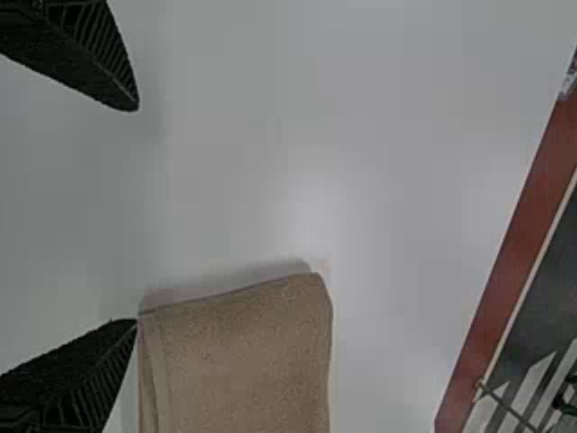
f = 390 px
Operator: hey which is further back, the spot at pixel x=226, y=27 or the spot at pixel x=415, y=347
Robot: Farther: the spot at pixel x=415, y=347
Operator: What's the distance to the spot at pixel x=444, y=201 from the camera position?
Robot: Maybe 0.436 m.
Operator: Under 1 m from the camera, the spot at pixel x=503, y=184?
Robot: Yes.
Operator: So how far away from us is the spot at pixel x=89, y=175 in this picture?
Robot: Maybe 0.232 m.
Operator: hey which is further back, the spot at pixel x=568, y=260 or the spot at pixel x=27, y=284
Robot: The spot at pixel x=568, y=260 sits farther back.
